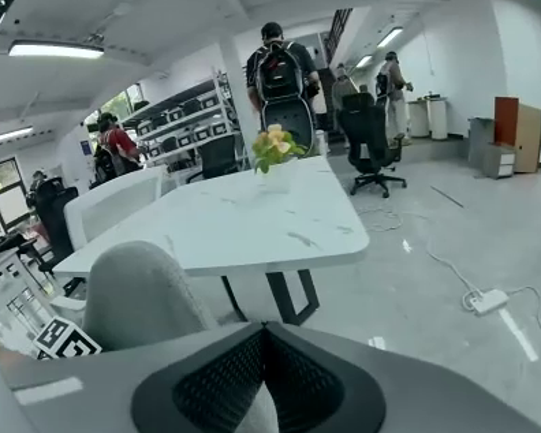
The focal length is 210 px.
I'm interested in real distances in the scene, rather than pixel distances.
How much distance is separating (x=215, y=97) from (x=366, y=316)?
123.81 inches

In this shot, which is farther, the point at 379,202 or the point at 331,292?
the point at 379,202

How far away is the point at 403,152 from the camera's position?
300.1cm

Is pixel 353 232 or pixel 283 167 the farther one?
pixel 283 167

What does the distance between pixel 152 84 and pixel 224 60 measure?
17.792 feet

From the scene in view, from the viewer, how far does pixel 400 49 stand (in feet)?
11.90

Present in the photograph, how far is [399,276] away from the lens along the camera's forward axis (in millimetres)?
1078

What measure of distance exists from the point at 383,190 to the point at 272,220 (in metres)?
2.33

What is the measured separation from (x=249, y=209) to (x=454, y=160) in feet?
12.81

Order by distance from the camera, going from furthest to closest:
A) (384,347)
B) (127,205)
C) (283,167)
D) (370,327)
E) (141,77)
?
(141,77)
(370,327)
(384,347)
(127,205)
(283,167)

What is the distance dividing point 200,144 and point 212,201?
2846 millimetres

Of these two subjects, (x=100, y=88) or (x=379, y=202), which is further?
(x=100, y=88)

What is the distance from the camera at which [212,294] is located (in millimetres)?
1337

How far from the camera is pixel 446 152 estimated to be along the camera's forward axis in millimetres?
2829

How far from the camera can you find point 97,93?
10.668 ft

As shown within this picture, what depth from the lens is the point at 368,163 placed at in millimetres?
2036

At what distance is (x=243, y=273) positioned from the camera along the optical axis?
0.25 metres

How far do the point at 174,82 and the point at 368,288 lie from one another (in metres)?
8.17

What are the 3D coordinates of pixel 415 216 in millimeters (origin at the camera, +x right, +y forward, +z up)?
(1264, 1598, 6)

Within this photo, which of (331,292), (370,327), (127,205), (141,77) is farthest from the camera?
(141,77)

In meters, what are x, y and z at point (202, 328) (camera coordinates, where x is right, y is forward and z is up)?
(-0.070, 0.193, -0.116)

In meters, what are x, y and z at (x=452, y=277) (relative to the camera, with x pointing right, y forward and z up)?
(1.034, 0.929, -0.340)

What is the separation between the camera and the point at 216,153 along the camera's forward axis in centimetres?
242.7
